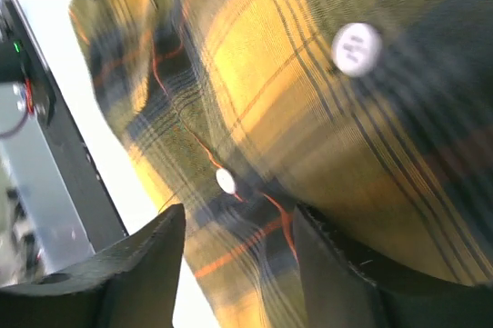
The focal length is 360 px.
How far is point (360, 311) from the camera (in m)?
0.071
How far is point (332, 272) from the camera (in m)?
0.094
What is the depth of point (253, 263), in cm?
18.8
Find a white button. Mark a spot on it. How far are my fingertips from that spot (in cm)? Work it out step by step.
Where the fingertips would meet: pixel (236, 203), depth ≈ 14.9 cm
White button: pixel (356, 47), depth ≈ 11.0 cm
Ahead = object depth − fingertip depth = 11.0 − 14.9 = -3.9 cm
Right of the fingertips ≈ 3.7 cm
Down from the fingertips ≈ -5.2 cm
Distance = √(ahead² + right² + down²) = √((-3.9)² + 3.7² + (-5.2)²) = 7.5 cm
